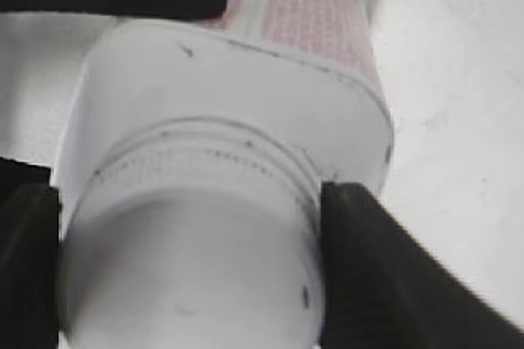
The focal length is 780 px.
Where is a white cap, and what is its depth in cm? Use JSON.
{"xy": [191, 286], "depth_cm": 11.0}
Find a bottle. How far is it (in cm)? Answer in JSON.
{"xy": [208, 130], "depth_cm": 11.9}
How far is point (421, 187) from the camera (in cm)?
23.7
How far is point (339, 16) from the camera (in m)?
0.170
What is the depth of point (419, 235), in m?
0.243
